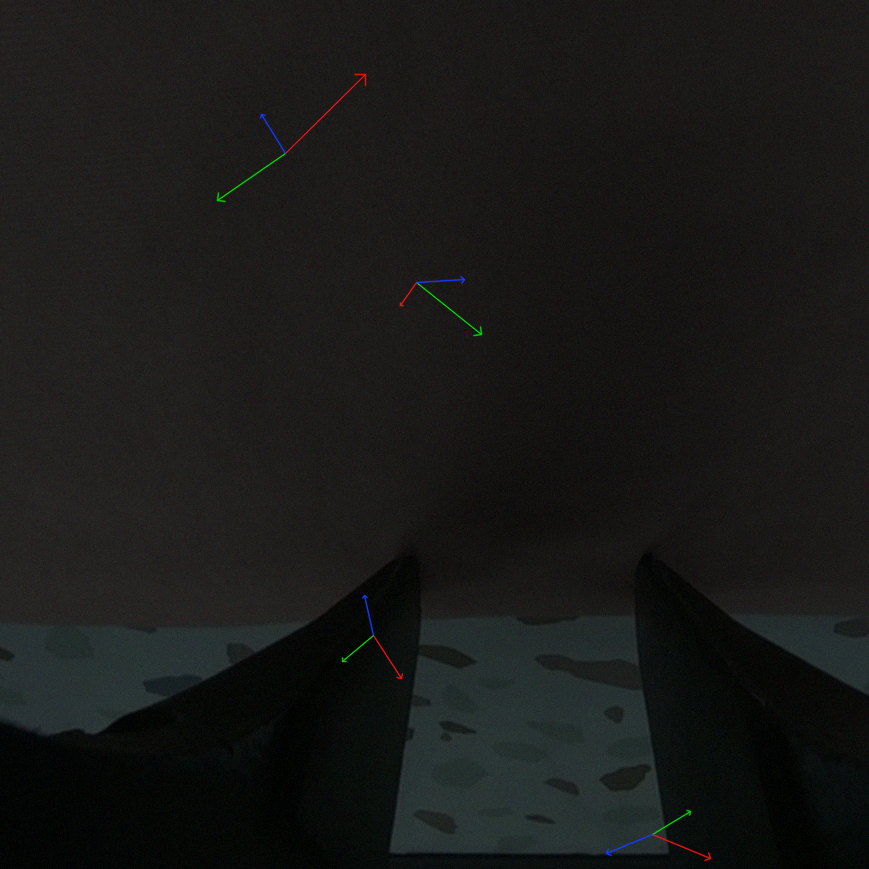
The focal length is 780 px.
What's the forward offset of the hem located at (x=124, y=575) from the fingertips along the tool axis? Approximately 0.7 cm.
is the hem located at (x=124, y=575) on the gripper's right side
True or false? False.
